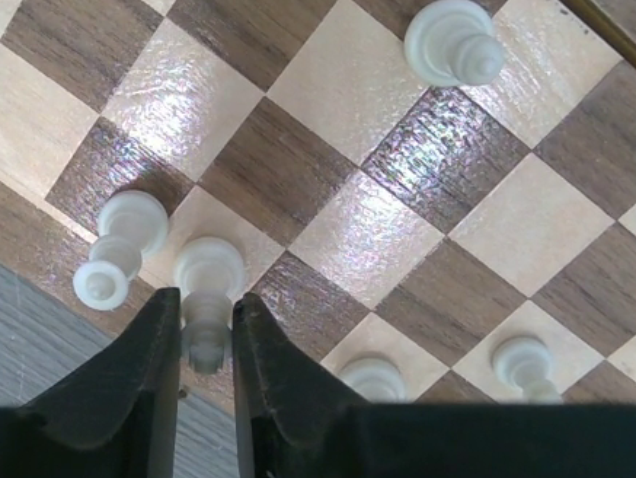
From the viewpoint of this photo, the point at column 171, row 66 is 6.0 inches away.
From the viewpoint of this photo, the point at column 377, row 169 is 6.5 inches away.
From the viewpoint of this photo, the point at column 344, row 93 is 6.2 inches away.
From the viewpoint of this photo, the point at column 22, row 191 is 6.4 inches away.
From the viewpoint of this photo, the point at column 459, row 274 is 7.1 inches away.
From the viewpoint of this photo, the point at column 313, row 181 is 6.5 inches away.
